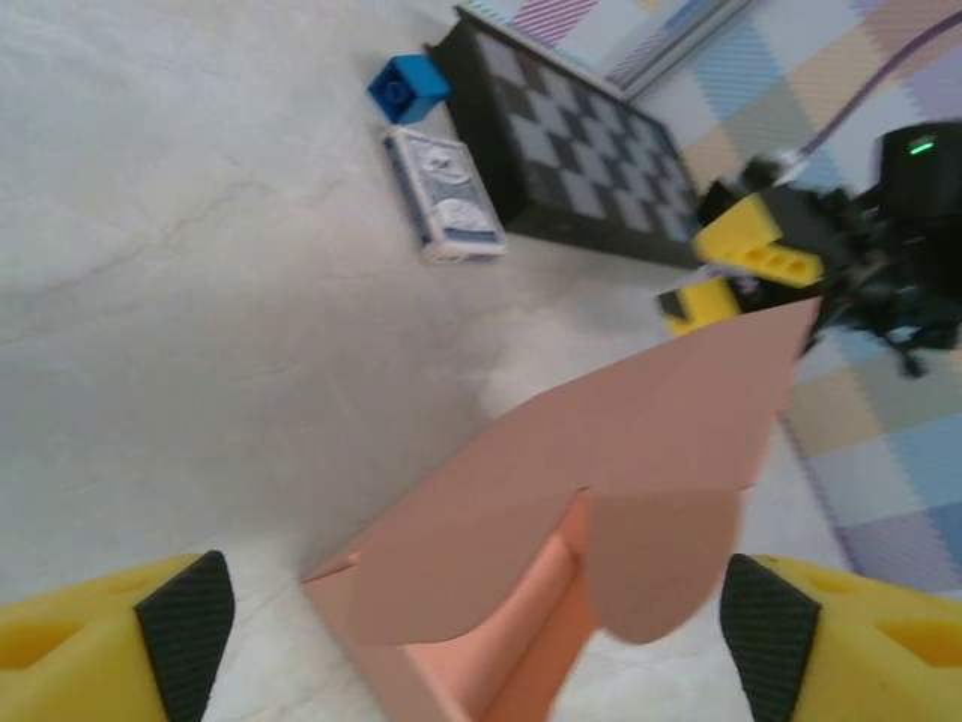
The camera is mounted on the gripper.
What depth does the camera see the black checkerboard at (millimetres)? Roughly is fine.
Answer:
512
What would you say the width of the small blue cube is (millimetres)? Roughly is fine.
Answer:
48
